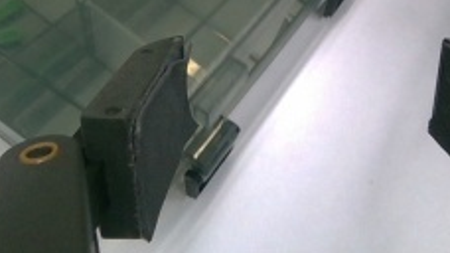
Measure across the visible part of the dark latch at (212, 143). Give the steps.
True span ≈ 2.8 cm
Edge pixels: (183, 184), (230, 120)
Span in pixels = √((230 - 183)² + (184 - 120)²) = 79 px
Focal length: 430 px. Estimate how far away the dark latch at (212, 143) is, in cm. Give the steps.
Depth = focal length × true span / span in pixels = 430 × 2.8 / 79 = 15.2 cm
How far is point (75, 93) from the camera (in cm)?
17.9
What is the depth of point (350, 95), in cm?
21.4
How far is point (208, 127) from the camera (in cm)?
15.1
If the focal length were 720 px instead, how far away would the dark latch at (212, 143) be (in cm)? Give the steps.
Depth = focal length × true span / span in pixels = 720 × 2.8 / 79 = 25.5 cm
